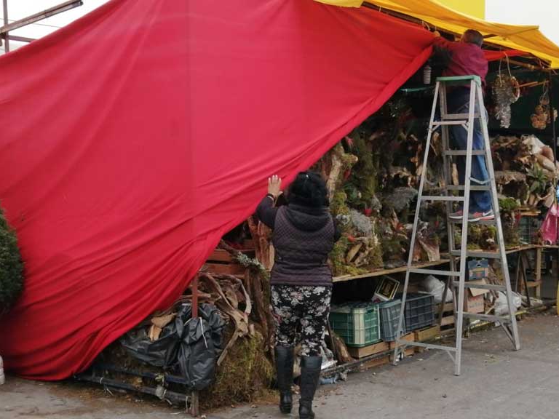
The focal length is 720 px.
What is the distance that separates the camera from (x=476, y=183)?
27.0 ft

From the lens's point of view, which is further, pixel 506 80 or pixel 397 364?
pixel 506 80

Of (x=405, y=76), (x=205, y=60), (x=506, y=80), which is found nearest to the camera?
(x=205, y=60)

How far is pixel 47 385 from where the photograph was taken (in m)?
6.70

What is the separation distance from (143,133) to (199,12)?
3.74ft

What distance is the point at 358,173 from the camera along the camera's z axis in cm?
763

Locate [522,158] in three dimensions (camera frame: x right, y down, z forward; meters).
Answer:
(3.55, -0.74, 10.35)

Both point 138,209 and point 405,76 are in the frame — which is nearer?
point 138,209

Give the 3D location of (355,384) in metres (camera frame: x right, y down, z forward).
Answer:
(0.72, 1.67, 6.82)

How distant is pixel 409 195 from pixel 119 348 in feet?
12.1

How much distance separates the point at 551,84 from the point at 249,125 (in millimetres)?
6503

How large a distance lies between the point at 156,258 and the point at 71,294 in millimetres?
1054

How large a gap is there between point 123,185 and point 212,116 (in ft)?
3.37

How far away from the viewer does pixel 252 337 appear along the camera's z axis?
242 inches

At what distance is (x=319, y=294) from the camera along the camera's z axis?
5761 millimetres

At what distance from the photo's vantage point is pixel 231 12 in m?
6.28

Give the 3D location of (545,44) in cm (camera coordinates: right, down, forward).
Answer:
(295, -184, 787)

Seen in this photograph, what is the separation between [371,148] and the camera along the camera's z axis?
25.9 ft

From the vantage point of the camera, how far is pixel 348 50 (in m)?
6.91

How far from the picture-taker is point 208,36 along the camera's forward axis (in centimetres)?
614

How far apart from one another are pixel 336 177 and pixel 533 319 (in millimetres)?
4725

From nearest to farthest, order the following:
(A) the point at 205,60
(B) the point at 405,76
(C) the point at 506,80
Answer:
(A) the point at 205,60 < (B) the point at 405,76 < (C) the point at 506,80
